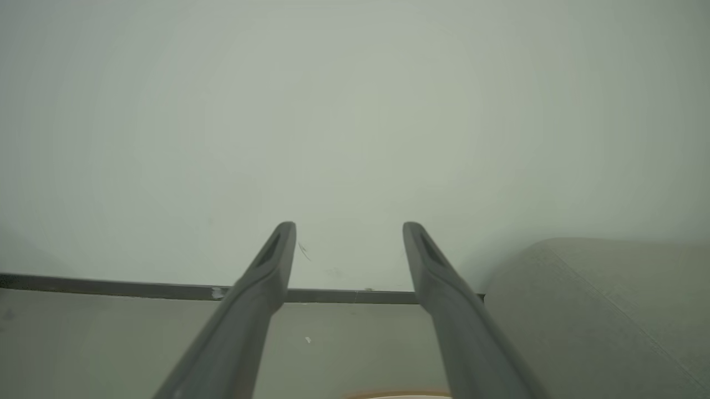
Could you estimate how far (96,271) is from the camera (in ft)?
1.937

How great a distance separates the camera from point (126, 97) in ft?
1.426

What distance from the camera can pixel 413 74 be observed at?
470 mm

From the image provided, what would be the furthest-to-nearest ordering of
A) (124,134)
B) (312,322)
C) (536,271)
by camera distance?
(312,322) → (536,271) → (124,134)

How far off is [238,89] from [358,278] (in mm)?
509

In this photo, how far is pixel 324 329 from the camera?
25.01 inches

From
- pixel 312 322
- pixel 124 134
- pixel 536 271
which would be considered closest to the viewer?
pixel 124 134

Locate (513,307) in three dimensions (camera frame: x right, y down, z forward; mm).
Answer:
(338, 248, 564)

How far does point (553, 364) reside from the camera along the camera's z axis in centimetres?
46.0

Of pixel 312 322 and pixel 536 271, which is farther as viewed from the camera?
pixel 312 322

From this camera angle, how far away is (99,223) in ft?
1.754

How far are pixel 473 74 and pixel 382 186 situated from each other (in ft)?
0.876

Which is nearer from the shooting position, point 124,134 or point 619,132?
point 124,134

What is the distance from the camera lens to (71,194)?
0.499 m

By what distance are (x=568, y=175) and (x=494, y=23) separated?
0.396 meters

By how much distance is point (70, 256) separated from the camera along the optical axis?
565mm

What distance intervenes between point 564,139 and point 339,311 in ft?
2.135

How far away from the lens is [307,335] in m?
0.614

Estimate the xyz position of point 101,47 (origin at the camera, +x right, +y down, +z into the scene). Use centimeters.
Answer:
(-38.8, -22.0, 39.6)

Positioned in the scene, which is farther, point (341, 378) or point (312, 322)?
point (312, 322)

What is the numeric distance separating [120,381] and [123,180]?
1.187 feet

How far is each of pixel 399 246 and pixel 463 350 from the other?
60.8 cm

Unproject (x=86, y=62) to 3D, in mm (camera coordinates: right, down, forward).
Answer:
(-417, -200, 402)
